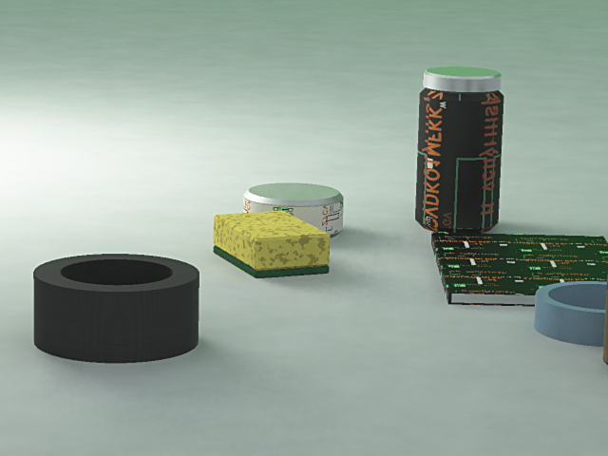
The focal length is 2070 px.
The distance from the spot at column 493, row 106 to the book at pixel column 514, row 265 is 0.2m.
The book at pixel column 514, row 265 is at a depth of 1.6m.
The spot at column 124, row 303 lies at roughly 1.3m from the camera.
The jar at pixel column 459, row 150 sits 1.7m from the camera.
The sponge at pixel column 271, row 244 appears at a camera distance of 1.6m.
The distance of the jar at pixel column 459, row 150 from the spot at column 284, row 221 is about 0.2m.
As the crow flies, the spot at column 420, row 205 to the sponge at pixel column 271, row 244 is 0.2m.
